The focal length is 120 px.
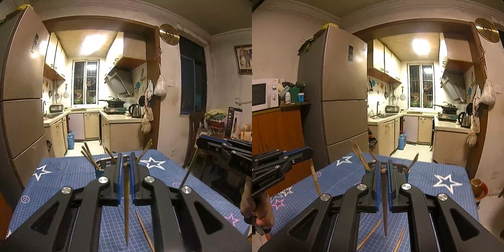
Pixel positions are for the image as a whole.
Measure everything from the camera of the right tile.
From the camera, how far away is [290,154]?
0.139 m

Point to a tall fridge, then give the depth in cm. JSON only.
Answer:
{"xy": [343, 93], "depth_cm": 97.3}

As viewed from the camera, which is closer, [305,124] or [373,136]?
[305,124]

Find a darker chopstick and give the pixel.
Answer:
(384,209)

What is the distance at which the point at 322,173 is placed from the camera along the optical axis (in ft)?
1.852

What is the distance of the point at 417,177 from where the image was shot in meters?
0.518

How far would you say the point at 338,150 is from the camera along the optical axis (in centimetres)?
97.3

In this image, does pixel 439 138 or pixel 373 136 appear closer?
pixel 439 138

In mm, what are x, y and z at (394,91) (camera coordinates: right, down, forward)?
(472, -999, 3389)

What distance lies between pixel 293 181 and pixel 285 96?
0.732m

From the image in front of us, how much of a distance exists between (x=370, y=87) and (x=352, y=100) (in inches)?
60.87

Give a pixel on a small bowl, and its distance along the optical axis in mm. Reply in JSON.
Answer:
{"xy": [478, 186], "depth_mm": 748}

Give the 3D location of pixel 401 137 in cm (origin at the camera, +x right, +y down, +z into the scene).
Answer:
(53.6, 25.5, 271.3)

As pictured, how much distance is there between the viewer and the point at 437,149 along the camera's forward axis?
1.399 meters

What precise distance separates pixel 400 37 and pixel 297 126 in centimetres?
217.8

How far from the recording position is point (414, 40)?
1806 mm

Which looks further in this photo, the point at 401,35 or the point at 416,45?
the point at 416,45

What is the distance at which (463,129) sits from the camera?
120.0 cm

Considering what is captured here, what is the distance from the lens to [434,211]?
58 mm

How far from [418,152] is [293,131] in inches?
94.22
